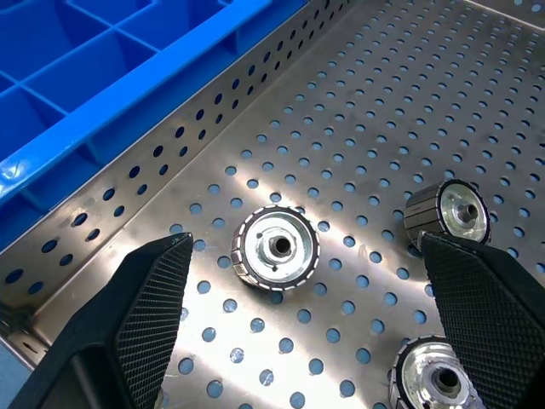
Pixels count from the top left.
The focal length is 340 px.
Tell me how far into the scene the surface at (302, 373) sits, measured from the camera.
6.2in
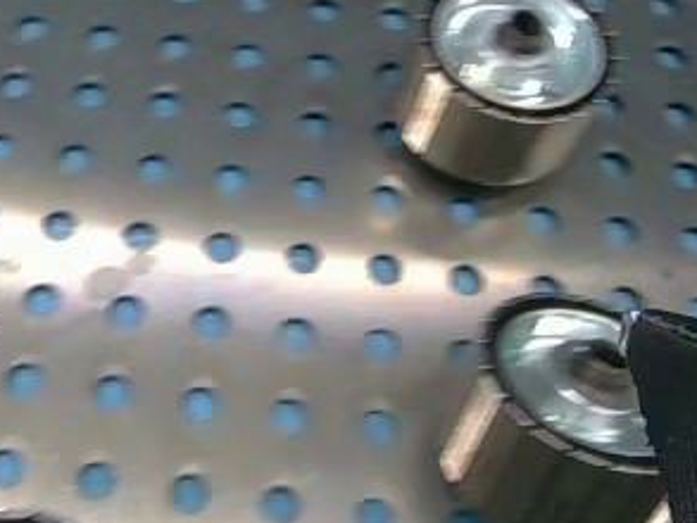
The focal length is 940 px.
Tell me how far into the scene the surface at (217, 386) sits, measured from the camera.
7.6in
